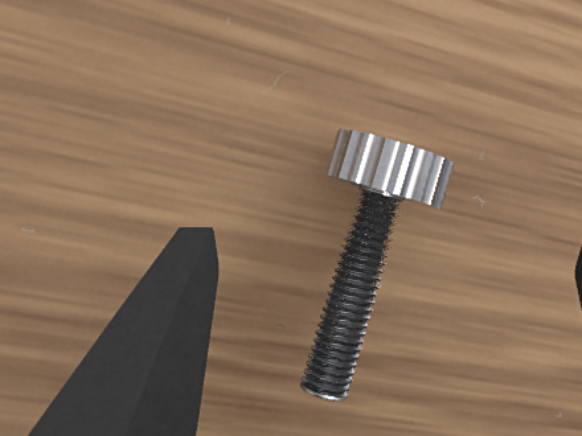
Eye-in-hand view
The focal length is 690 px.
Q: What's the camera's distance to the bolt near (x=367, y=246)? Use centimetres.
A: From the lens, the bolt near (x=367, y=246) is about 16.0 cm away.
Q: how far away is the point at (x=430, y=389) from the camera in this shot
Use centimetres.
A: The distance between the lens and the point at (x=430, y=389) is 18.6 cm.
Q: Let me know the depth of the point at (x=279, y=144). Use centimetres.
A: The point at (x=279, y=144) is at a depth of 17.1 cm.
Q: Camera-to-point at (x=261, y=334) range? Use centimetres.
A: The range from the camera to the point at (x=261, y=334) is 17.5 cm.
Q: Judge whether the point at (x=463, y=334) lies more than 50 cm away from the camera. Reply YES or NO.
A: NO
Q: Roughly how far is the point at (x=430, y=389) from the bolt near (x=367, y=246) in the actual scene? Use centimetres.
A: The direct distance between the point at (x=430, y=389) and the bolt near (x=367, y=246) works out to 5.2 cm.
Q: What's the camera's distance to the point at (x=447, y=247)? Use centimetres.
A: The scene depth at the point at (x=447, y=247) is 18.3 cm.
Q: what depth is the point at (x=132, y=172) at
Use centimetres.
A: The distance from the camera to the point at (x=132, y=172) comes out to 16.5 cm.
